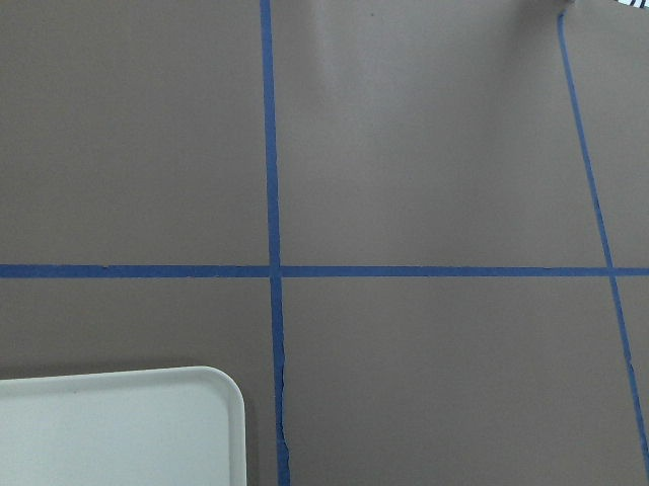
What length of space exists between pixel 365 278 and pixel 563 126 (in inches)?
13.41

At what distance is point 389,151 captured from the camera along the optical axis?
1.566ft

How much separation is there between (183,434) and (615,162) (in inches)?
23.05

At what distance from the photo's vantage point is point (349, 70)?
1.586 feet

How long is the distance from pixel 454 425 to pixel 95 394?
0.304m

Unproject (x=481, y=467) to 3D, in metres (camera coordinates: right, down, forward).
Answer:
(0.143, 0.203, 0.430)

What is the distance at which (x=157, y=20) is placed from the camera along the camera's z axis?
16.63 inches

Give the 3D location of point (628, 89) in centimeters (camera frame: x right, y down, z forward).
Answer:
(41.3, -21.3, 63.9)

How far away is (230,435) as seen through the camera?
36.0 centimetres

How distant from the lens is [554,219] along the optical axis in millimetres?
535

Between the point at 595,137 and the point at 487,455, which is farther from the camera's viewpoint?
the point at 595,137

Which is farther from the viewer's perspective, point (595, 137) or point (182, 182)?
point (595, 137)

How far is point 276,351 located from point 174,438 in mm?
99

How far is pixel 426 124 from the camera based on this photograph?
0.502 m

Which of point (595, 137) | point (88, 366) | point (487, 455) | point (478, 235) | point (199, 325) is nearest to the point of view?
point (88, 366)

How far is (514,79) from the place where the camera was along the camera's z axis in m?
0.566

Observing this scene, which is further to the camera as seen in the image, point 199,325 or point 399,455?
point 399,455

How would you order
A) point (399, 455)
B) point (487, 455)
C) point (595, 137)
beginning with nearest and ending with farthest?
1. point (399, 455)
2. point (487, 455)
3. point (595, 137)

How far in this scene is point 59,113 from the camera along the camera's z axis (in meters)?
0.374

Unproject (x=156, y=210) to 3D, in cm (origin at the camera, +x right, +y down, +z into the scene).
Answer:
(-13.7, -2.9, 38.4)

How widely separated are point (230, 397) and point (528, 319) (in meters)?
0.313

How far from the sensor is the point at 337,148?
457mm

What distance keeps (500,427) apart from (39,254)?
0.424 meters
